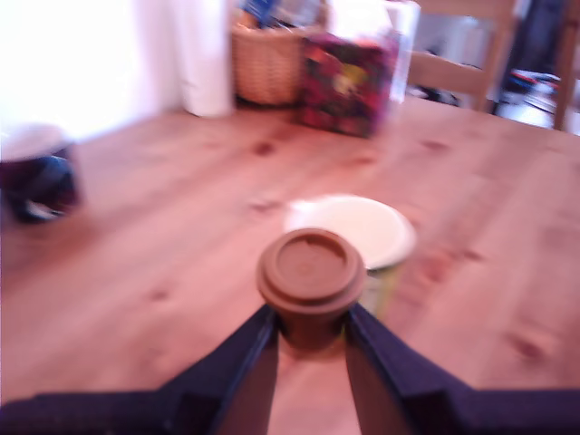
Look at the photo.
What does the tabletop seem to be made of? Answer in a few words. Wood
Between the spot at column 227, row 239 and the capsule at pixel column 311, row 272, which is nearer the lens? The capsule at pixel column 311, row 272
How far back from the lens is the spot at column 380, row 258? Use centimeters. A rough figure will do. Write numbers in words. Twenty-six centimetres
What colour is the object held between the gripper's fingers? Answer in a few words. Brown
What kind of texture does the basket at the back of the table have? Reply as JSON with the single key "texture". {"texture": "woven"}
